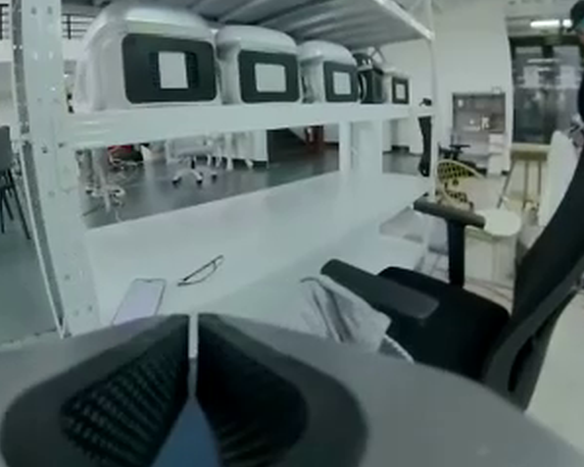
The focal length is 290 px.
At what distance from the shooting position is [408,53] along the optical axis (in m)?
4.363

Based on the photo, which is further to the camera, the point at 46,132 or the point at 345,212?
the point at 345,212

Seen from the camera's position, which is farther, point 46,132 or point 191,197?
point 191,197

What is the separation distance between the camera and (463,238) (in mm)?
1012

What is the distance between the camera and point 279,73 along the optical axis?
778 millimetres

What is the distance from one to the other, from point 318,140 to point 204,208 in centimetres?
409.3

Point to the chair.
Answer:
[547,248]

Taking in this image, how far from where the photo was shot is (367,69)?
46.29 inches

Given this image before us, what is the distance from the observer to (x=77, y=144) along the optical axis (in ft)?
0.965

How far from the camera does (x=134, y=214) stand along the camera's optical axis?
91.29 inches

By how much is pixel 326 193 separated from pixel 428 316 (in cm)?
100.1

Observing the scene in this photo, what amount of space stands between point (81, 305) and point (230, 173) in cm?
369.2

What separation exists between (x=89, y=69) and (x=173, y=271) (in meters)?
0.487

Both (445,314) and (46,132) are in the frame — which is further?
(445,314)

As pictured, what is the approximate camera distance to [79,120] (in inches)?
11.30

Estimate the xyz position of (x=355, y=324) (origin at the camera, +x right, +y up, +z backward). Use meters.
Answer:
(0.075, -0.105, -0.358)

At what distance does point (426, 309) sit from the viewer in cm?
56.2

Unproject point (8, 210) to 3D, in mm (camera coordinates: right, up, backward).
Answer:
(-2168, 61, -1629)
